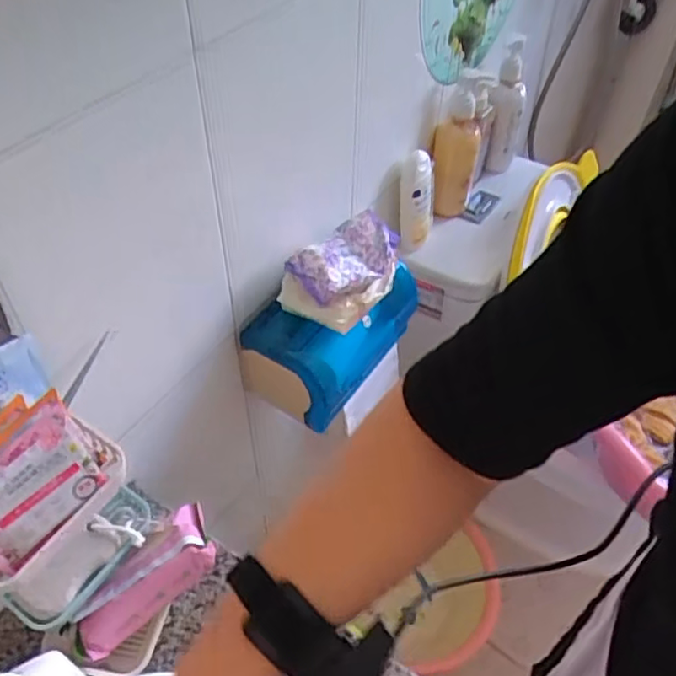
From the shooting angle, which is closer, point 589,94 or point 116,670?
point 116,670

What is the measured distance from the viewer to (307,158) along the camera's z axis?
1.099m

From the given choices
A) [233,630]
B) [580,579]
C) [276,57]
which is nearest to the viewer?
[233,630]

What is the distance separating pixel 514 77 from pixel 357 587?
3.082ft

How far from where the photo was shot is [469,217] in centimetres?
109.3

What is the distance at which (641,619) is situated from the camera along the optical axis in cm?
44.8

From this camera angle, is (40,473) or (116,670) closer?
(40,473)

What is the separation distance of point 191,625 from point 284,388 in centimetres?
28.9

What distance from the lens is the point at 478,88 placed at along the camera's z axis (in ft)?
3.277

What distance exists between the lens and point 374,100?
1.075m

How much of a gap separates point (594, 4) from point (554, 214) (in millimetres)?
597

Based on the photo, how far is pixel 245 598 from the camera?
35.6 centimetres

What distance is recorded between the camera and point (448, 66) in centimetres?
95.2

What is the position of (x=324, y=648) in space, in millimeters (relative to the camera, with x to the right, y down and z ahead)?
(-8, 175, 360)

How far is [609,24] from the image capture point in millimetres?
1469

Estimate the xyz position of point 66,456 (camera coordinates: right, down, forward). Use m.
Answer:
(-0.201, 0.087, 0.471)

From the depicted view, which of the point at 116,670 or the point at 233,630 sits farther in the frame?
the point at 116,670

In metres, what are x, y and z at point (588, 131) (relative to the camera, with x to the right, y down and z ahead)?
(0.672, -0.552, 1.722)

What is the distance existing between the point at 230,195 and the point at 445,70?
39.4 centimetres

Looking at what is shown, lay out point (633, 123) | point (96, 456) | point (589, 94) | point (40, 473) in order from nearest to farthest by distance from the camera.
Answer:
point (40, 473) < point (96, 456) < point (589, 94) < point (633, 123)

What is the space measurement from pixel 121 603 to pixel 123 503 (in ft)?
0.297

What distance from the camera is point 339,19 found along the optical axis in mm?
724

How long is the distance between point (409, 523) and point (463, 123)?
0.772m
